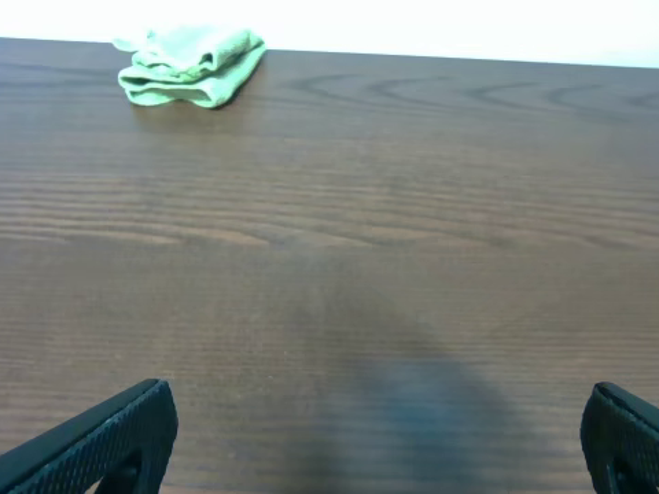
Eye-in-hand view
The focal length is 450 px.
In the pointing direction, the distance still to close between the jaws and the cloth at 194,61 is thirty-nine centimetres.
The side-to-side move that centers the gripper on the cloth at 194,61 is eighteen centimetres left.
The TCP, moving up or down in the tool frame to center on the cloth at 194,61, needs to go five centimetres up.
